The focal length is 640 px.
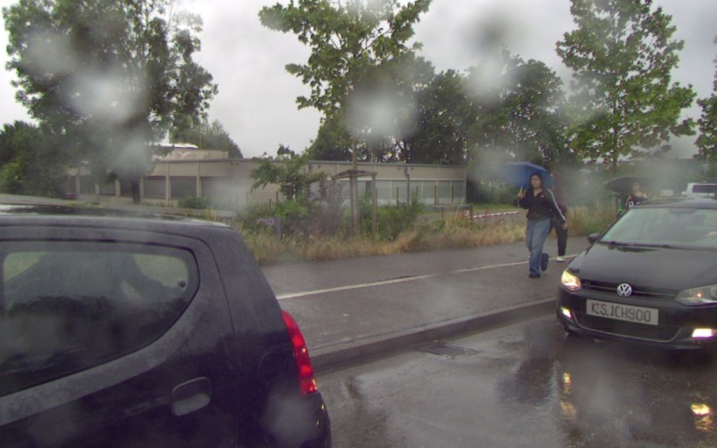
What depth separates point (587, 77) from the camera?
23116 mm

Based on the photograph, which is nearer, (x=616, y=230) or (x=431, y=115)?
(x=616, y=230)

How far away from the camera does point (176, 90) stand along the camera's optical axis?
116 feet

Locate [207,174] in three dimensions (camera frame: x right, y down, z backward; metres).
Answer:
(-11.87, -3.76, -49.48)

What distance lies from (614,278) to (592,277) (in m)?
0.19

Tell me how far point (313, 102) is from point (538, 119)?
55394 millimetres

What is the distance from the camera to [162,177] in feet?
179

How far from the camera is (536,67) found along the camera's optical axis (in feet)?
219

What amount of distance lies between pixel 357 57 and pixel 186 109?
2983 centimetres

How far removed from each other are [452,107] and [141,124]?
4407 centimetres

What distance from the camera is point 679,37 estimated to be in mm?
21690

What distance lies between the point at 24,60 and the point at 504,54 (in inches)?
1966

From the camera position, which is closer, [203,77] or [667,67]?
[667,67]

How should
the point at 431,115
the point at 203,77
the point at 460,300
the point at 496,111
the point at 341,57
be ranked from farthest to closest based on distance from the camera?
the point at 431,115 → the point at 496,111 → the point at 203,77 → the point at 341,57 → the point at 460,300

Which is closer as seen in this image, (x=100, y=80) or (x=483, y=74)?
(x=100, y=80)

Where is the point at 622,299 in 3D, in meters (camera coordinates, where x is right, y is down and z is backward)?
(2.33, 0.64, -6.16)

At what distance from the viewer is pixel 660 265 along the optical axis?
643cm

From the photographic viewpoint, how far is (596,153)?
23150 mm

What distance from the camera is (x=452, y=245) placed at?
14.1 meters

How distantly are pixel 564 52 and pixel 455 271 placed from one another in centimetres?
1467

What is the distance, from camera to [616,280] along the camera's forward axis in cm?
634

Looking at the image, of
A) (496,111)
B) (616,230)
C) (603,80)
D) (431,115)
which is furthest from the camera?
(431,115)

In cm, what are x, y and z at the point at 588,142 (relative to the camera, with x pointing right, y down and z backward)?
(765, -269, -2283)
